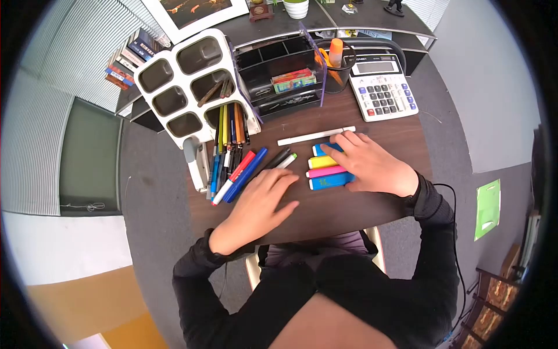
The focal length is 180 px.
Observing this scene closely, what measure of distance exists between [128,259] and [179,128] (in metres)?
2.121

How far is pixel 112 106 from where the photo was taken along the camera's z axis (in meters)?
1.358

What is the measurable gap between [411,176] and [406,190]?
0.075 ft

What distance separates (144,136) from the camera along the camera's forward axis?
4.787 feet

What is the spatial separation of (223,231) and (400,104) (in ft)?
1.456

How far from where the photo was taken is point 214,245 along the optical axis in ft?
0.878

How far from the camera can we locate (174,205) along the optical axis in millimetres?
1276

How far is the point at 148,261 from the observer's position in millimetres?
1356

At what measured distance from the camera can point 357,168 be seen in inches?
10.28

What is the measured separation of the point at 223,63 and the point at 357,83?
282mm

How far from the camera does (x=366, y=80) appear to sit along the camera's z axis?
1.072 ft

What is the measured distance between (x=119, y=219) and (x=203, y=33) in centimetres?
222.8

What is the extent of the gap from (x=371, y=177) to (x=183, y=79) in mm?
363

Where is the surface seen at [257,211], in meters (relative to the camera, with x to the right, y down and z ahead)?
(-0.023, 0.062, 0.260)

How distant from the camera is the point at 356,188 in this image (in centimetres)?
28.6

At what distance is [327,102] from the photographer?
362 mm

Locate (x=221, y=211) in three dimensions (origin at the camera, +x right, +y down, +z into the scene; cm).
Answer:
(-11.6, 9.4, 38.8)

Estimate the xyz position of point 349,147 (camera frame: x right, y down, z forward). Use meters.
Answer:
(0.127, -0.038, 0.275)
